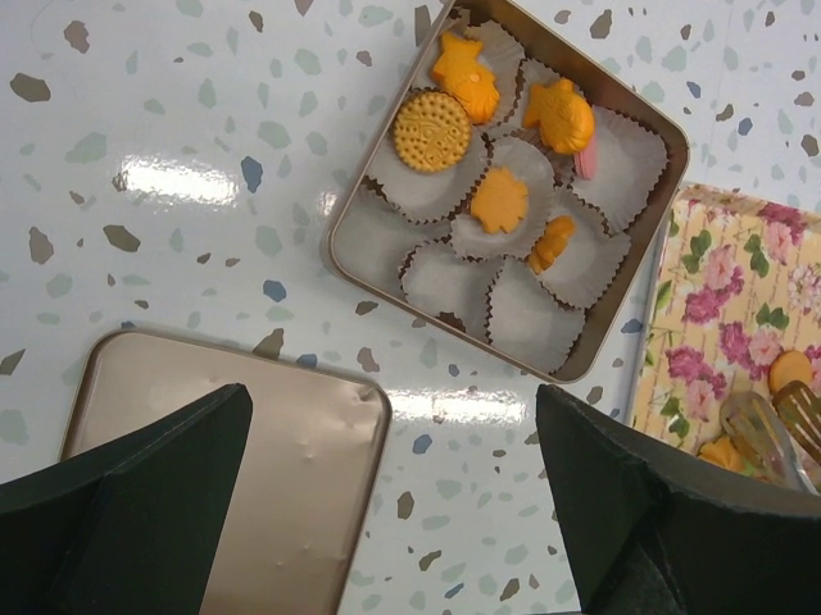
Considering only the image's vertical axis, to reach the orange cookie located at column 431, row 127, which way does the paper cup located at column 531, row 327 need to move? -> Up.
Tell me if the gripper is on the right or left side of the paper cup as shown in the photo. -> Left.
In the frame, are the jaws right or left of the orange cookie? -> Left.
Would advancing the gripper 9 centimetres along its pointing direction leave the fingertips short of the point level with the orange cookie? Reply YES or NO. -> YES.
